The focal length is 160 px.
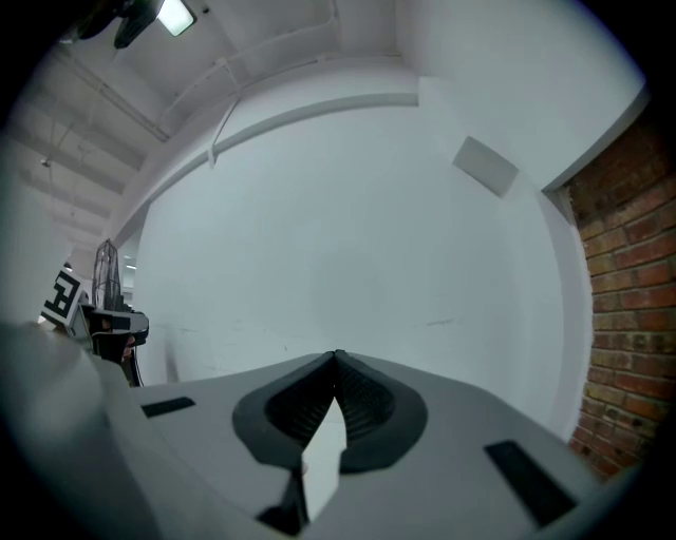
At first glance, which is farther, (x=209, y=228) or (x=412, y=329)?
(x=209, y=228)

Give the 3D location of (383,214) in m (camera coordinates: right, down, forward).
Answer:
(0.146, -0.190, 0.479)

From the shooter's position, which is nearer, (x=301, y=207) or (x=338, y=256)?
(x=338, y=256)

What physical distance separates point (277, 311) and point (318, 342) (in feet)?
0.53

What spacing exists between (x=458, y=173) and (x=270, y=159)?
2.613 feet

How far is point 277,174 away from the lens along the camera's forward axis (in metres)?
0.59

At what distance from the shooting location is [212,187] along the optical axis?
668mm

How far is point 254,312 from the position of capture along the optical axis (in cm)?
49.8

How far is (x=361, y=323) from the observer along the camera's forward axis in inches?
17.16

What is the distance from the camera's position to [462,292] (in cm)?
39.8

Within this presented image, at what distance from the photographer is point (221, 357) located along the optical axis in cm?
49.3

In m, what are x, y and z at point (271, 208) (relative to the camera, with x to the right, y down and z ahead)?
(-0.252, -0.253, 0.558)

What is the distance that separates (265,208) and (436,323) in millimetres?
706

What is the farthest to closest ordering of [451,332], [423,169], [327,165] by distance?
[327,165]
[423,169]
[451,332]

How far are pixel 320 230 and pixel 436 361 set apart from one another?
1.744 ft

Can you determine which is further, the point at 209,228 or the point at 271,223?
the point at 209,228

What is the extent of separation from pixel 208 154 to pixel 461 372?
1.58 meters

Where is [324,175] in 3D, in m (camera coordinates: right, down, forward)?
(-0.050, -0.373, 0.544)

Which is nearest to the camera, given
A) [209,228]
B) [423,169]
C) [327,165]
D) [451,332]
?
[451,332]

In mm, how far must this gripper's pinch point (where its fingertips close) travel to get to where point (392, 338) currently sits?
368

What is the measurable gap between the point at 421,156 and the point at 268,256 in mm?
689

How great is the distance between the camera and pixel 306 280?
0.49 metres

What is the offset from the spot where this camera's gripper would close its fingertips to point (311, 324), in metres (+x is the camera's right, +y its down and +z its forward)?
(-0.073, 0.096, 0.353)

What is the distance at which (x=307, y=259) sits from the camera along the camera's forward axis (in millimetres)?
496

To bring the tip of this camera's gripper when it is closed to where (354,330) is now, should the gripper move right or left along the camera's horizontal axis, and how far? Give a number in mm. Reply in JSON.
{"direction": "right", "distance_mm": 53}

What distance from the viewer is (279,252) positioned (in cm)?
51.9

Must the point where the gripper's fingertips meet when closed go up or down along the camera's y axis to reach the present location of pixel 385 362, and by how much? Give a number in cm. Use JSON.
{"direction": "down", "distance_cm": 19.3}
